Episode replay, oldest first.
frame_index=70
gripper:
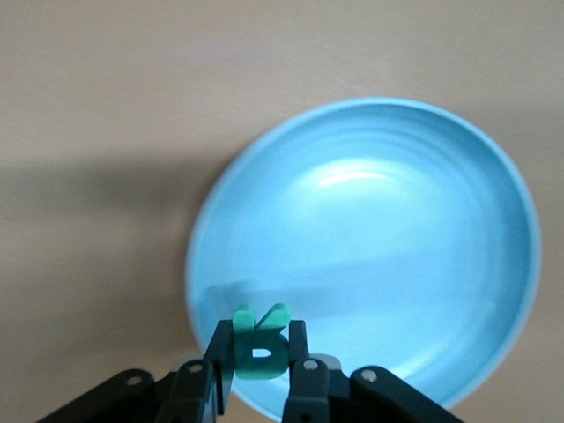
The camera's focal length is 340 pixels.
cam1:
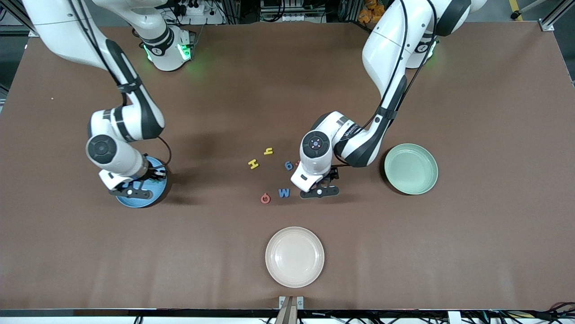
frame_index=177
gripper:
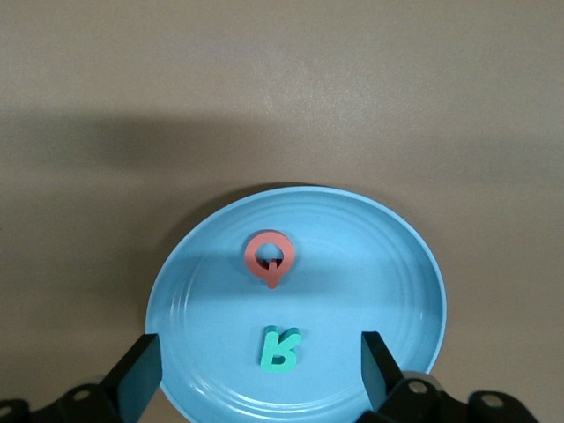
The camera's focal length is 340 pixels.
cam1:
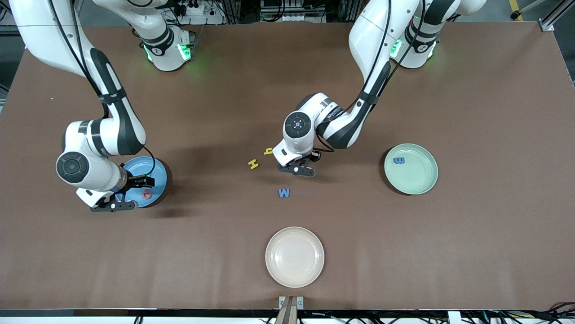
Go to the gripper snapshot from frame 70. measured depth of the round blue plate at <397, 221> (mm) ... 202
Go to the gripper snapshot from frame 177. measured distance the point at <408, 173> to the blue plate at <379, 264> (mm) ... 65
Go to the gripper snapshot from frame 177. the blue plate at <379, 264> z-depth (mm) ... 235
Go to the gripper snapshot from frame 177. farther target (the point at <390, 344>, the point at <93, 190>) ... point at <390, 344>
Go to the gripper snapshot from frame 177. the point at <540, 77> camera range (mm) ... 220
